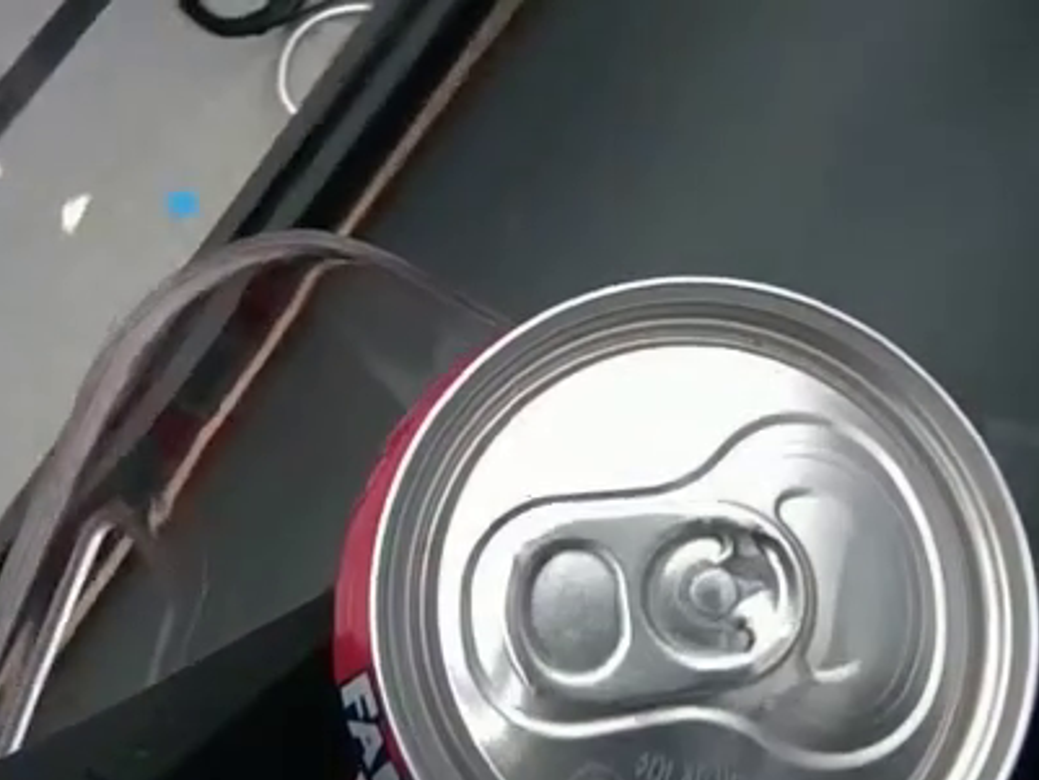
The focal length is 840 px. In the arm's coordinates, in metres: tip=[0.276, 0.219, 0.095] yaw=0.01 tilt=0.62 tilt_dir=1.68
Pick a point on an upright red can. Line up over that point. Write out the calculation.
Upright red can: at (690, 623)
Going straight down, the gripper lands at: (657, 621)
Gap right in the image ≈ 0.003 m
Gap up in the image ≈ -0.004 m
Image right, in the arm's axes = (cos(yaw), sin(yaw)) = (cos(0.01), sin(0.01)) = (1.000, 0.010)
Image up, in the arm's axes = (-sin(yaw), cos(yaw)) = (-0.010, 1.000)
Move = gap right · image right + gap up · image up = 0.003 · (1.000, 0.010) + (-0.004) · (-0.010, 1.000) = (0.003, -0.004) m
Goal = tip + move = (0.276, 0.219) + (0.003, -0.004) = (0.279, 0.215) m
Distance to move = √(0.003² + (-0.004)²) = 0.005 m
Lined up before moving (within 0.02 m)? 0.005 < 0.02, so yes
